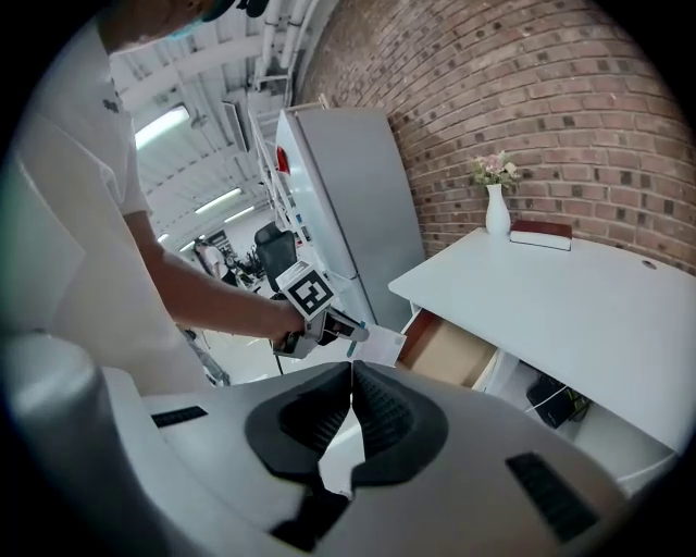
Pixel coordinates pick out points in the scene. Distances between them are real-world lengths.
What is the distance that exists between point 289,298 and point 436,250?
1108 mm

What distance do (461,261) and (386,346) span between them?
0.411m

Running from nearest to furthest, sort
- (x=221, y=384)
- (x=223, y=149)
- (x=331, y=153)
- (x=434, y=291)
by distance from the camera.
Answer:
(x=434, y=291) → (x=331, y=153) → (x=221, y=384) → (x=223, y=149)

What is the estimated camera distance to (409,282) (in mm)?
524

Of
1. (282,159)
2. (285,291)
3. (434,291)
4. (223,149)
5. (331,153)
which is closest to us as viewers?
(285,291)

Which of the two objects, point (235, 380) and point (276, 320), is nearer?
point (276, 320)

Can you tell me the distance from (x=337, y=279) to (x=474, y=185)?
3.204ft

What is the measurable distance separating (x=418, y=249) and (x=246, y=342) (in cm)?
251.7

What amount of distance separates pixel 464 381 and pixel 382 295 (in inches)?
26.51

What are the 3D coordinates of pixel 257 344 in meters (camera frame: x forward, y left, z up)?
(1.965, 1.254, -0.896)

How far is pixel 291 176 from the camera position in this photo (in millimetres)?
864

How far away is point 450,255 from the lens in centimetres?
58.2

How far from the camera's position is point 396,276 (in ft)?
3.393

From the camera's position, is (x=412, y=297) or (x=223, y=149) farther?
(x=223, y=149)

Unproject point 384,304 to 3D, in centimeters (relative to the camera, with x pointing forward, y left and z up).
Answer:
(104.6, -22.3, -16.9)

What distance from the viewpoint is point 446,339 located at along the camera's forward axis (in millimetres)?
536

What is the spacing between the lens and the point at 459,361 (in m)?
0.451

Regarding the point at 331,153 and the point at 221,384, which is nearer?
the point at 331,153

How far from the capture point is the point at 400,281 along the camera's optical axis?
549 millimetres

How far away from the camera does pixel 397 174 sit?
86.2 cm

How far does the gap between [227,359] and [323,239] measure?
7.410 ft

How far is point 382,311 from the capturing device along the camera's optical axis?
3.462 ft

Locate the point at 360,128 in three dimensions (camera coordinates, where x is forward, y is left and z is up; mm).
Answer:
(703, -56, 800)
